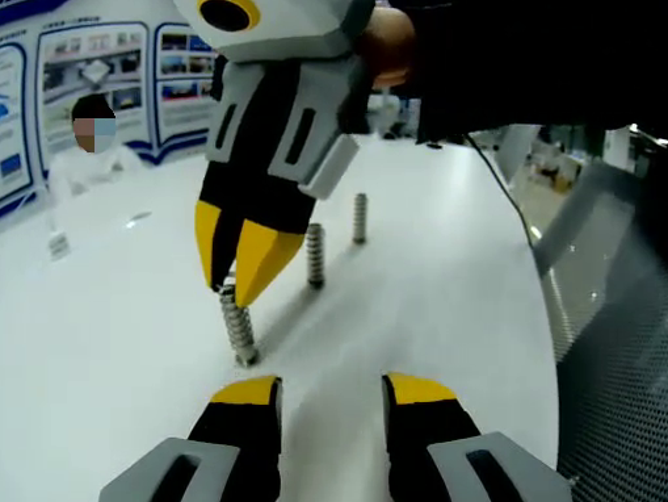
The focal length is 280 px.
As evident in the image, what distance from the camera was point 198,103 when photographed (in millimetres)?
1980

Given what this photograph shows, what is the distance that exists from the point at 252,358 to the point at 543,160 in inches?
192.66

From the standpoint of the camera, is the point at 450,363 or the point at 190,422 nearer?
the point at 190,422

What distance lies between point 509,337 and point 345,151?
0.636 ft

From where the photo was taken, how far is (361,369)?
0.556 feet

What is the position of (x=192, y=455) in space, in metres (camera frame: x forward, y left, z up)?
(0.055, 0.039, -0.057)

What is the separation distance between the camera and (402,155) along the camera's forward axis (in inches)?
36.51

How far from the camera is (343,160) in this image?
11.5cm

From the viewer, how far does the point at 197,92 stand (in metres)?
1.928

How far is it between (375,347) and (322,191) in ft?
0.400

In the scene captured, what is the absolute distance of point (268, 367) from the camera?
0.554ft

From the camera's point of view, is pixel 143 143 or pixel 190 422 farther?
pixel 143 143

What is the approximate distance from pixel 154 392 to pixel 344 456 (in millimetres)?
125

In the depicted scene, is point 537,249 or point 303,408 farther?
point 537,249

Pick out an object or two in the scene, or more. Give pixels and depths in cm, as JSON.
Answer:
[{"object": "spring", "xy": [231, 305], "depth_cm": 14.2}, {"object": "pin", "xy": [247, 354], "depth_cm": 16.3}]

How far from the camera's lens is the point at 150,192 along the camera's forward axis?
558mm

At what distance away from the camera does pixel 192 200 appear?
0.485 meters

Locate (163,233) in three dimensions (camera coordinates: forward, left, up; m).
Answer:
(0.350, 0.248, 0.025)
